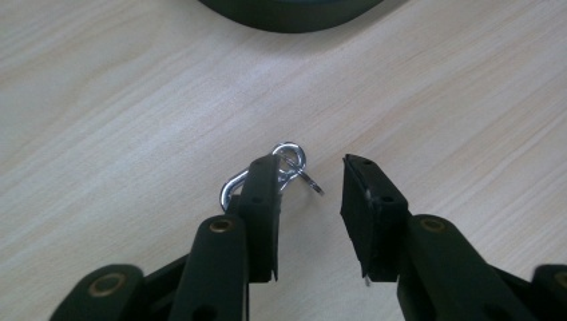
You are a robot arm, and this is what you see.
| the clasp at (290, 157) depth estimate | 15.0 centimetres |
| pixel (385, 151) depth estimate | 15.8 centimetres |
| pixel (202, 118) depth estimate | 14.5 centimetres |
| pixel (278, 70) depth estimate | 15.0 centimetres |
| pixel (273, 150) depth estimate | 14.9 centimetres |
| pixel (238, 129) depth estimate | 14.7 centimetres |
